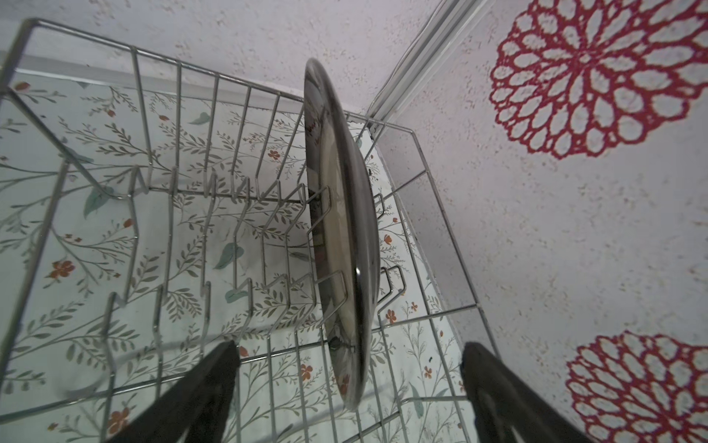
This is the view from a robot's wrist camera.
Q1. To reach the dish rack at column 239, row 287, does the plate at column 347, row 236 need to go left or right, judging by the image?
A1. Left.

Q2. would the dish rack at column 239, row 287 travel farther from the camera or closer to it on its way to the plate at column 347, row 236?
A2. Closer.

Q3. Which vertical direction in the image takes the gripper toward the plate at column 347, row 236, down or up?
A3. Up.

